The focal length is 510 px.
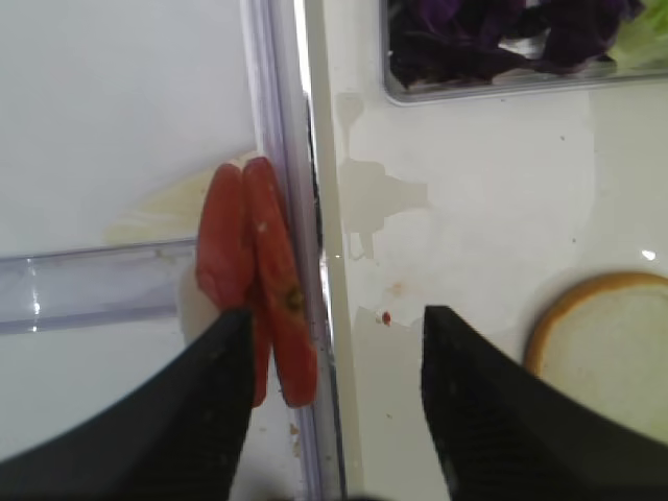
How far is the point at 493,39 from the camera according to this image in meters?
0.185

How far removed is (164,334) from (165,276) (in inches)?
1.10

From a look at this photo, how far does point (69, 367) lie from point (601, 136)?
25.8 centimetres

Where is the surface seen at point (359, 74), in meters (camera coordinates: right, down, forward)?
(0.010, -0.063, 0.214)

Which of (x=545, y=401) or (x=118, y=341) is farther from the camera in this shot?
(x=118, y=341)

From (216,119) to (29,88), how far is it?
7.6 cm

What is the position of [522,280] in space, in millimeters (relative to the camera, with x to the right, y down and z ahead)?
(85, 25, 233)

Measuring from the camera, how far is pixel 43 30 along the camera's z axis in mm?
207

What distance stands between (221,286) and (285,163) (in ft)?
0.233

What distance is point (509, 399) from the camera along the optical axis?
0.077 metres

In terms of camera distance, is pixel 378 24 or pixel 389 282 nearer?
pixel 378 24

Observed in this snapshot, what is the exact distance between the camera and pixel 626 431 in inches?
2.66

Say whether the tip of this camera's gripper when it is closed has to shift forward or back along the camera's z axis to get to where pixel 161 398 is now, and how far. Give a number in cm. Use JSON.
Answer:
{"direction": "back", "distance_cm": 4.3}

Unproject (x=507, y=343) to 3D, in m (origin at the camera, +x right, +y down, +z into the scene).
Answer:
(0.080, 0.055, 0.239)

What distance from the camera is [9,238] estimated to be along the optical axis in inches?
8.80

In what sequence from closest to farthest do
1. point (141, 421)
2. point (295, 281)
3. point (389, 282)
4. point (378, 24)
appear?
1. point (141, 421)
2. point (295, 281)
3. point (378, 24)
4. point (389, 282)

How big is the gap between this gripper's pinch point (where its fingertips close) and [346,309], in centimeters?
11.3

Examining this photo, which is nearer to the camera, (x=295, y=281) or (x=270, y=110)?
(x=295, y=281)

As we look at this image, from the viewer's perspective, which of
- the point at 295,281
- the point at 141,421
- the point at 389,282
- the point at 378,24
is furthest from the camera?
the point at 389,282

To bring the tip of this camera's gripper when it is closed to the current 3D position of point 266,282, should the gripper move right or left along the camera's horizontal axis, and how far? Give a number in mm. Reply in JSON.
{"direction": "left", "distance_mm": 24}

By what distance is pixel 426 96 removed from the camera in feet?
0.709

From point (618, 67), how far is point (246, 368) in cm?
19.2

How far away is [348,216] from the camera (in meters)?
0.225

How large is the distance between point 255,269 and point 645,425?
195 millimetres

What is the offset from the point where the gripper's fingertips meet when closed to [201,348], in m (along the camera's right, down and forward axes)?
(-0.026, -0.005, -0.026)

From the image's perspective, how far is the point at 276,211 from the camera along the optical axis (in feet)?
0.543

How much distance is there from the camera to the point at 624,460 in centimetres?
5.9
